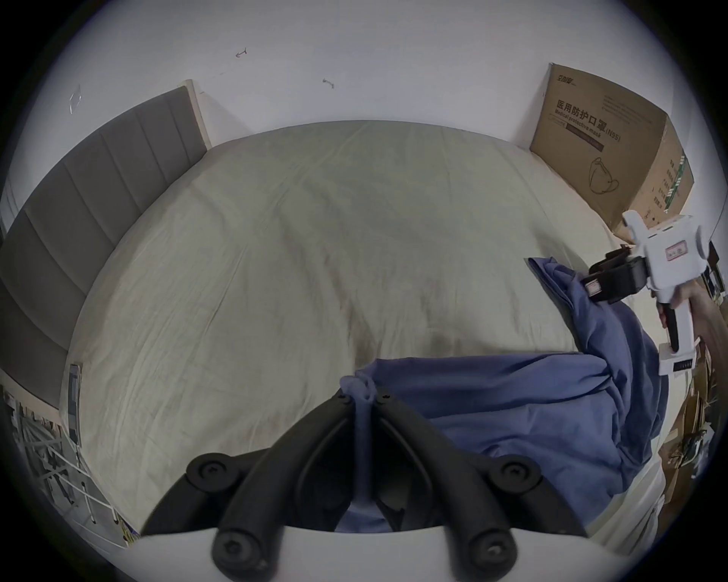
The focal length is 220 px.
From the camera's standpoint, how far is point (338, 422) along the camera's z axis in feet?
0.241

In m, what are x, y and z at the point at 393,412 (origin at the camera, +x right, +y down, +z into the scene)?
(0.011, 0.047, 0.075)

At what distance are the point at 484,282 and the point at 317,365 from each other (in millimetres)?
199

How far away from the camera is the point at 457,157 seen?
17.53 inches

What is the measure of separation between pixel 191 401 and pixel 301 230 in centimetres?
24.4

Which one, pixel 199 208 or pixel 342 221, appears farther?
pixel 199 208

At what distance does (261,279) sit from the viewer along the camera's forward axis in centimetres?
22.9

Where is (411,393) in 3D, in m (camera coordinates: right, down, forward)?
(0.033, 0.070, 0.136)

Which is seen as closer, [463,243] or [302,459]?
[302,459]

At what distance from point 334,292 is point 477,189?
34.3 centimetres

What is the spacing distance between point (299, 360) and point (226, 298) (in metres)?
0.119

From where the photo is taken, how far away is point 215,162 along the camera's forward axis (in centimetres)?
50.9

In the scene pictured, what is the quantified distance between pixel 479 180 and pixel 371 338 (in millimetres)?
407

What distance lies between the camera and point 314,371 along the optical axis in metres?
0.175

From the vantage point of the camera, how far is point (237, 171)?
0.426 metres

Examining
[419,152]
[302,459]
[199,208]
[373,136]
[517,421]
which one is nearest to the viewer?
[302,459]

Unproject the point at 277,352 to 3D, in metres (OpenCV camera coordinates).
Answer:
(-0.080, 0.056, 0.183)

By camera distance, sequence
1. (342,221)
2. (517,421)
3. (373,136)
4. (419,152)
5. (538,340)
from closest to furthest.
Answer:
(517,421)
(538,340)
(342,221)
(419,152)
(373,136)

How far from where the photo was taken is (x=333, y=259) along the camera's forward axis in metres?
0.244

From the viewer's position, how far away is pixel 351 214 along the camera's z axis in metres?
0.291

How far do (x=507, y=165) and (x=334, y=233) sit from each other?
56.5 centimetres

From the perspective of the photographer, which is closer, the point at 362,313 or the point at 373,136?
the point at 362,313

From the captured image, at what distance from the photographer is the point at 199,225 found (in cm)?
30.1
